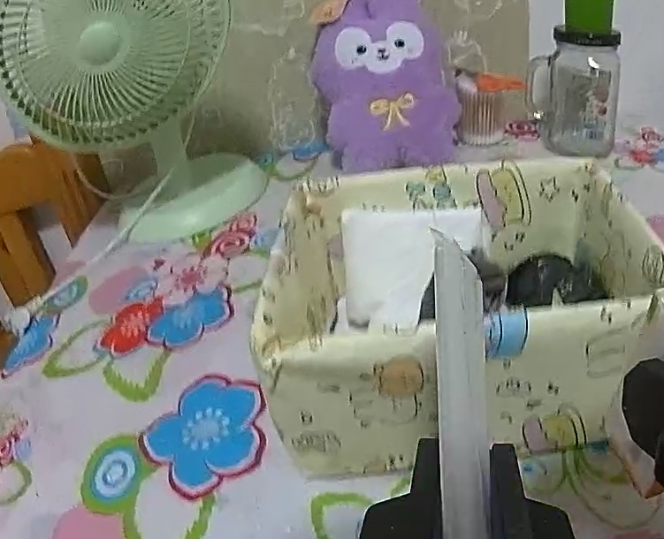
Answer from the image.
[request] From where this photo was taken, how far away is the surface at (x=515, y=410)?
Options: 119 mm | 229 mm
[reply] 229 mm
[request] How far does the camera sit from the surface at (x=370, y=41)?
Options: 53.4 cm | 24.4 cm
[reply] 53.4 cm
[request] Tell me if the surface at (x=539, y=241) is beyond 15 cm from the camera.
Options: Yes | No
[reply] Yes
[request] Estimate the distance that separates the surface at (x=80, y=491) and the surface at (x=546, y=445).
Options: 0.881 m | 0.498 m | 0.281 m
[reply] 0.281 m
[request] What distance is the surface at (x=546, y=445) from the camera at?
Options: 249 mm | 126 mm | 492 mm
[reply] 249 mm
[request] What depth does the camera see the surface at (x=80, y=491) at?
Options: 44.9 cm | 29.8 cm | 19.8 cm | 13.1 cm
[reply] 29.8 cm
